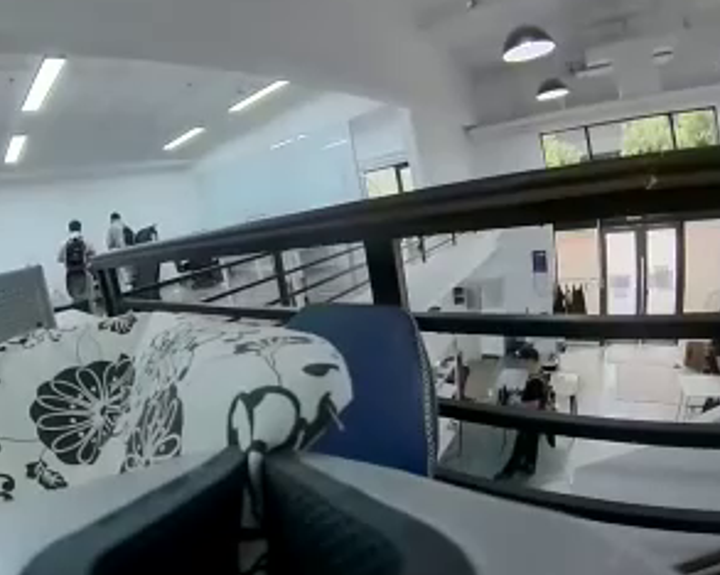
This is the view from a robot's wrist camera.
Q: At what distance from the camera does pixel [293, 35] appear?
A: 2695 mm from the camera.
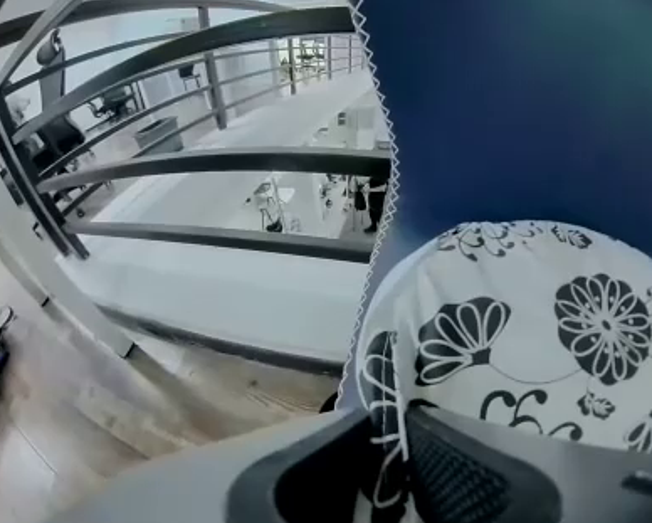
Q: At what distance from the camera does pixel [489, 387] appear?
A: 101 mm from the camera.
